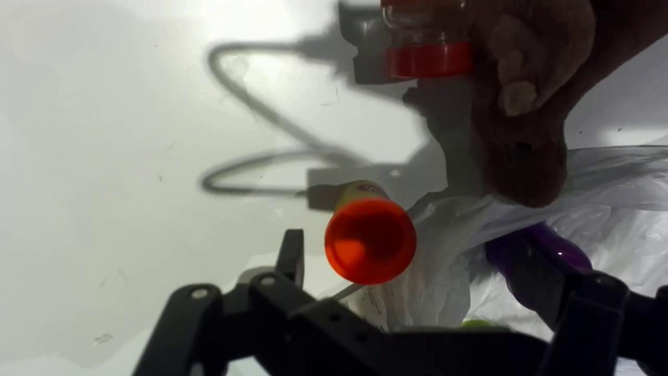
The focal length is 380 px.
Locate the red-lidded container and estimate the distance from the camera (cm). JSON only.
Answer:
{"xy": [370, 242], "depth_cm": 21.0}

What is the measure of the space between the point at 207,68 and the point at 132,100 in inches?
2.05

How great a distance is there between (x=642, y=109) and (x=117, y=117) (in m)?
0.331

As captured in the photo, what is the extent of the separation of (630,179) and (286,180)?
0.687 ft

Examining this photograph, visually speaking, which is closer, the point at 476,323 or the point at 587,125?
the point at 587,125

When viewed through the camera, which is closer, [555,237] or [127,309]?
[555,237]

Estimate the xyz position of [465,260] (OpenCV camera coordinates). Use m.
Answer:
(0.087, 0.047, 0.257)

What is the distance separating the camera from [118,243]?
0.271 metres

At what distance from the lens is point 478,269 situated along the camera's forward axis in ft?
0.879

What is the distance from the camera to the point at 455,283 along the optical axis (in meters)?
0.253

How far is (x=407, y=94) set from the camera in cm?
23.7

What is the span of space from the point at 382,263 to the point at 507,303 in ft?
0.434

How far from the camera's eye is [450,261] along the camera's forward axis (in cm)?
23.6

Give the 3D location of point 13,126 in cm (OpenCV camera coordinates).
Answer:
(-20.3, -4.0, 24.1)

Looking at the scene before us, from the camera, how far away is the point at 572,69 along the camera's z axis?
16.9cm

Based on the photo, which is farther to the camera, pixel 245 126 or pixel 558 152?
pixel 245 126

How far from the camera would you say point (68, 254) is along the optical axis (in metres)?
0.273

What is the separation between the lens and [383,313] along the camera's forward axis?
9.86 inches
